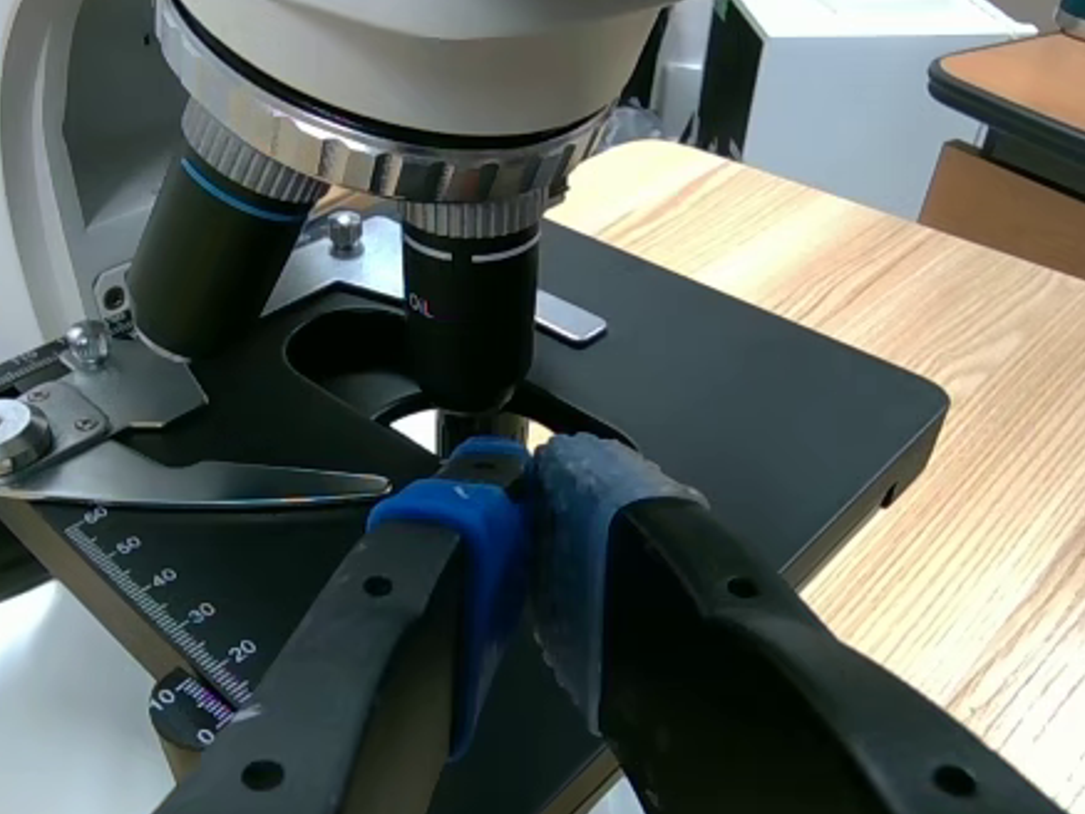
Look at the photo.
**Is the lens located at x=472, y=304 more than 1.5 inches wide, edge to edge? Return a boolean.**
False

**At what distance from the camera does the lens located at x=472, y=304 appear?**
153 millimetres.

